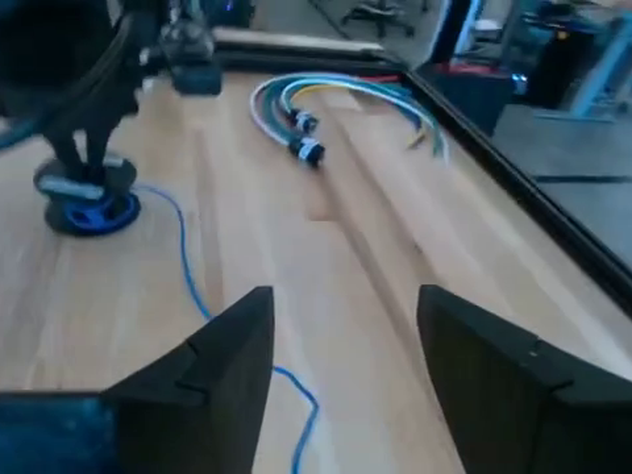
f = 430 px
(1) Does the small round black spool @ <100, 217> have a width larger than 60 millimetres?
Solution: no
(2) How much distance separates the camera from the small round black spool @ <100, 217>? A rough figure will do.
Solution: 30 centimetres
